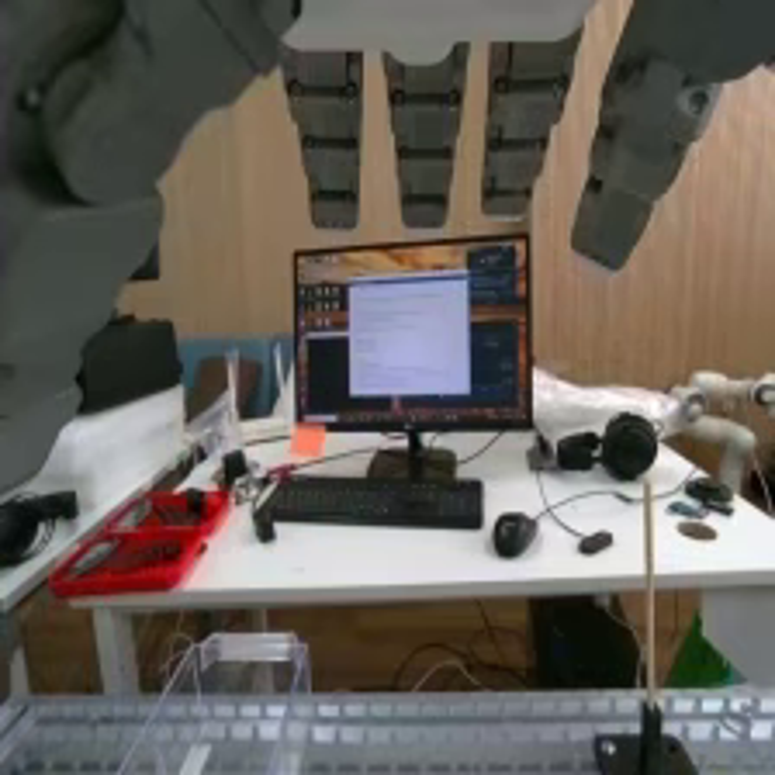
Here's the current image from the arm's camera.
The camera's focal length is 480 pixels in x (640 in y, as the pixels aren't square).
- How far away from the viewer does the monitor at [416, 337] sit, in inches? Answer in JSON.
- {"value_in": 41.5}
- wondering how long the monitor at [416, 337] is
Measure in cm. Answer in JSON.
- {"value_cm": 51.9}
